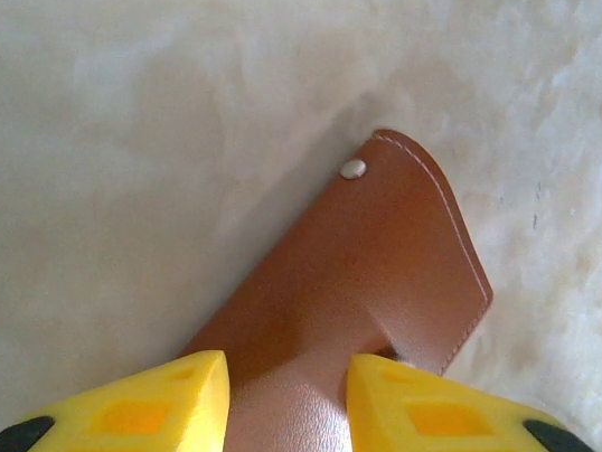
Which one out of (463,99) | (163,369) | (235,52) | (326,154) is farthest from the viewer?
(463,99)

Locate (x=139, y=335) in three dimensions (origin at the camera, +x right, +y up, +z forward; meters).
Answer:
(-0.036, -0.024, 0.098)

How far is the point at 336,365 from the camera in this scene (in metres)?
0.112

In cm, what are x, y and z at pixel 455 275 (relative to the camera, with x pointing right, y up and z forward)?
(4.8, -1.5, 13.8)

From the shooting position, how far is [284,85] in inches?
4.38

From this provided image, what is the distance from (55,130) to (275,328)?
6.3 cm

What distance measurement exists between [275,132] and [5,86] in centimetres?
5.9

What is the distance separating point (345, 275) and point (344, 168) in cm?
3.2

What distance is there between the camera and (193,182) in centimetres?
10.0

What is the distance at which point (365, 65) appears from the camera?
12.7 centimetres

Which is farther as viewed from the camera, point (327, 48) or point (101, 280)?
point (327, 48)

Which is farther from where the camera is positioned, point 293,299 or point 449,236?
point 449,236

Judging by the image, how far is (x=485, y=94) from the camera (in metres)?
0.166

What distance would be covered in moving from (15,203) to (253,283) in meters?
0.054

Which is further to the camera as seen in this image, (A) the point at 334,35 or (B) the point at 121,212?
(A) the point at 334,35

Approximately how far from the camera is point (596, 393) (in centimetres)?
29.2

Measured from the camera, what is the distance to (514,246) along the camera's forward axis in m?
0.197

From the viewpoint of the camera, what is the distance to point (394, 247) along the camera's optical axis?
119 millimetres

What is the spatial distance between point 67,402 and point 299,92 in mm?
86

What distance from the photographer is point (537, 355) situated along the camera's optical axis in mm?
228

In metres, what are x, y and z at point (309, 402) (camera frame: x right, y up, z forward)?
(0.002, -0.044, 0.111)

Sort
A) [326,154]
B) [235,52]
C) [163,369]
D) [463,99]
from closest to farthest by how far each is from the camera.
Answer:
[163,369]
[235,52]
[326,154]
[463,99]

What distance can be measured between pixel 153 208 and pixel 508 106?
14.8 cm
